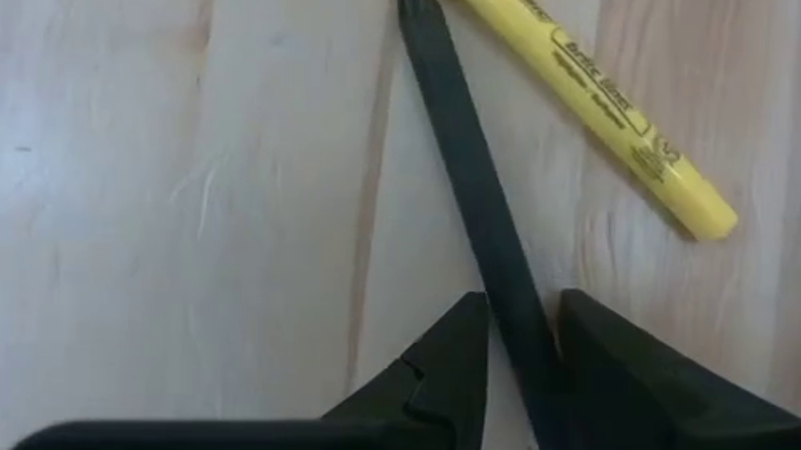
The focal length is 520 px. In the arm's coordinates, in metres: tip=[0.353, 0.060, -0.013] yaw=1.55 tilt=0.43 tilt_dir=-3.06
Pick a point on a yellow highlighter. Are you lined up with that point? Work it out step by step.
Yellow highlighter: at (555, 53)
Where the gripper would land: (525, 311)
Error right in the image ~ 0.006 m
Error up in the image ~ 0.052 m
Image right, in the arm's axes = (cos(yaw), sin(yaw)) = (cos(1.55), sin(1.55)) = (0.021, 1.000)
Image up, in the arm's axes = (-sin(yaw), cos(yaw)) = (-1.000, 0.021)
Move = error right * image right + error up * image up = 0.006 * (0.021, 1.000) + 0.052 * (-1.000, 0.021) = (-0.052, 0.007) m
Target = tip + move = (0.353, 0.060) + (-0.052, 0.007) = (0.301, 0.067) m
Distance to move = sqrt((-0.052)**2 + 0.007**2) = 0.052 m
Lined up (within 0.02 m)? 0.052 >= 0.02, so no
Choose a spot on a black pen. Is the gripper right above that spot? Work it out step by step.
Black pen: at (458, 173)
Where the gripper would land: (525, 311)
Error right in the image ~ -0.014 m
Error up in the image ~ 0.029 m
Image right, in the arm's axes = (cos(yaw), sin(yaw)) = (cos(1.55), sin(1.55)) = (0.021, 1.000)
Image up, in the arm's axes = (-sin(yaw), cos(yaw)) = (-1.000, 0.021)
Move = error right * image right + error up * image up = -0.014 * (0.021, 1.000) + 0.029 * (-1.000, 0.021) = (-0.029, -0.013) m
Target = tip + move = (0.353, 0.060) + (-0.029, -0.013) = (0.324, 0.047) m
Distance to move = sqrt((-0.029)**2 + (-0.013)**2) = 0.032 m
Lined up (within 0.02 m)? 0.032 >= 0.02, so no
